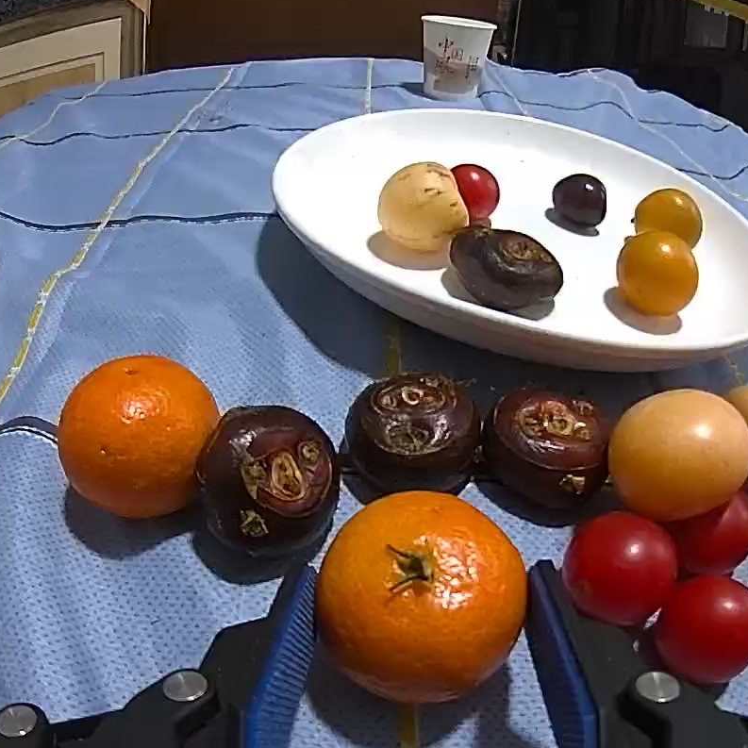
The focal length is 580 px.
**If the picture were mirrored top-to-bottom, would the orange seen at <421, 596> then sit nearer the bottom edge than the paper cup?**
no

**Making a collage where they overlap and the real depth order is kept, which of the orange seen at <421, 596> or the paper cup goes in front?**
the orange

